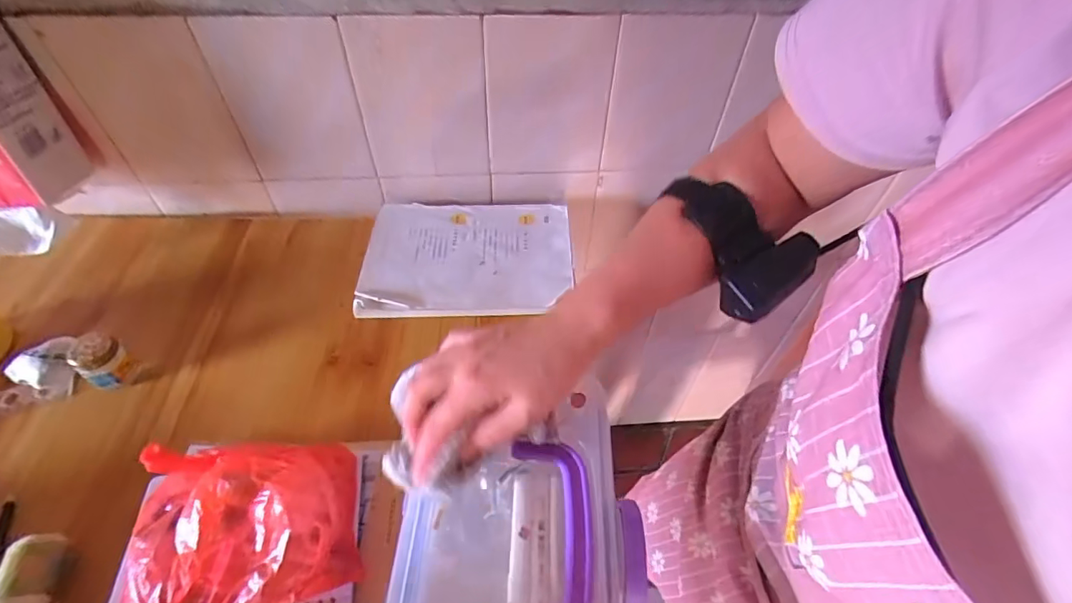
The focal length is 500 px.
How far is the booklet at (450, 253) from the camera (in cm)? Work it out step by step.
Opposite edges: (362, 262), (573, 262)
True size ≈ 26.8 cm
Size in pixels = 573 - 362 = 211 px
Depth = focal length · true size / size in pixels = 500 · 26.8 / 211 = 63.5 cm
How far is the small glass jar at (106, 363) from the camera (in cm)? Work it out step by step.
Opposite edges: (67, 363), (136, 363)
True size ≈ 7.1 cm
Size in pixels = 136 - 67 = 69 px
Depth = focal length · true size / size in pixels = 500 · 7.1 / 69 = 51.4 cm
